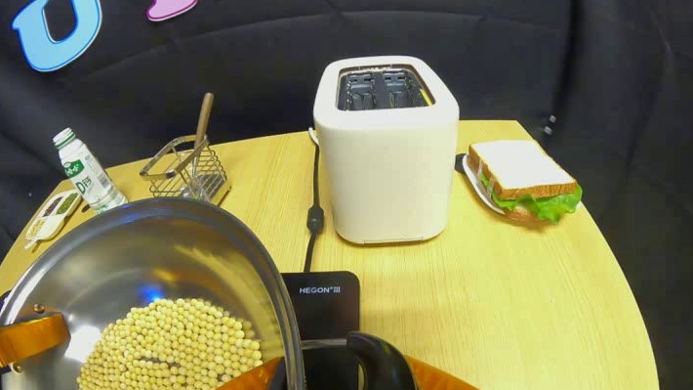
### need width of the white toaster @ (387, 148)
11.0 centimetres, roughly.

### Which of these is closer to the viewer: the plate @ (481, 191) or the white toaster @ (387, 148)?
Going with the white toaster.

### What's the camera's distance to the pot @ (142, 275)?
It's about 20.8 centimetres away.

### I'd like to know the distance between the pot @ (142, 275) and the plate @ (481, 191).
My estimate is 35.8 centimetres.

